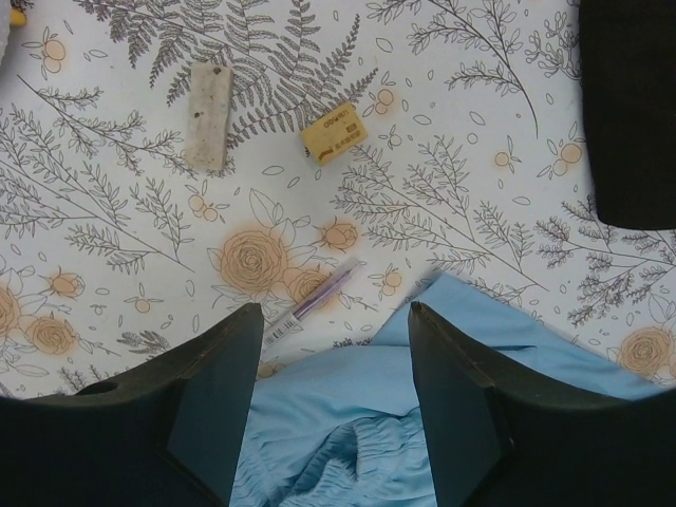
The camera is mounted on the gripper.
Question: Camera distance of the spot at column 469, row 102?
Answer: About 23.5 cm.

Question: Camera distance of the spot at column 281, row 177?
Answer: About 24.2 cm.

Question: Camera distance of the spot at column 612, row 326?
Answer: About 28.3 cm.

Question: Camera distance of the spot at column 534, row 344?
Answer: About 27.1 cm.

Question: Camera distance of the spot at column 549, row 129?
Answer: About 24.1 cm.

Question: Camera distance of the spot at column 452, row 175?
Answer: About 24.7 cm.

